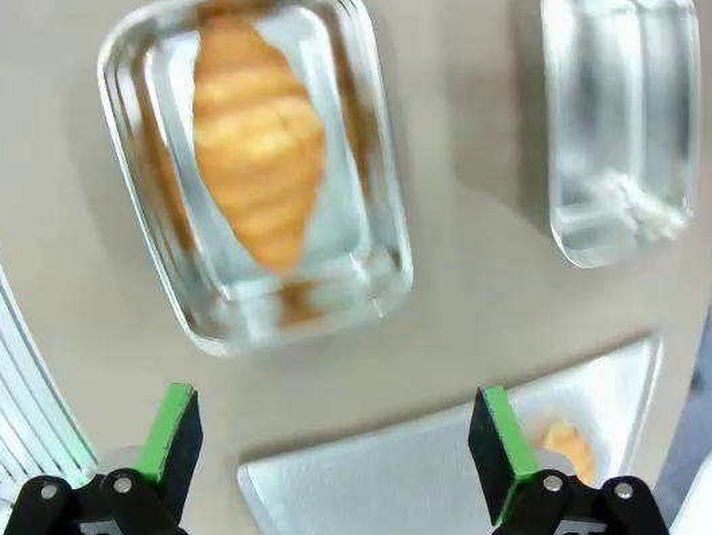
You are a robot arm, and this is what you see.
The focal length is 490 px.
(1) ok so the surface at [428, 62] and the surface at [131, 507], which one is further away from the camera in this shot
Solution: Looks like the surface at [428, 62].
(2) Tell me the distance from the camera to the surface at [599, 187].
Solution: Approximately 32.9 cm.
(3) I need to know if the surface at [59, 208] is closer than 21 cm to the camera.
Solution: no
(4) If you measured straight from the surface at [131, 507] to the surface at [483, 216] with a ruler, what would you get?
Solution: 28.6 cm
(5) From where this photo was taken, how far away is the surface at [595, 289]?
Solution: The surface at [595, 289] sits about 37.0 cm away.
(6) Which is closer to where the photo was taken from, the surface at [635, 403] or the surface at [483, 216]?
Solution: The surface at [483, 216] is nearer.
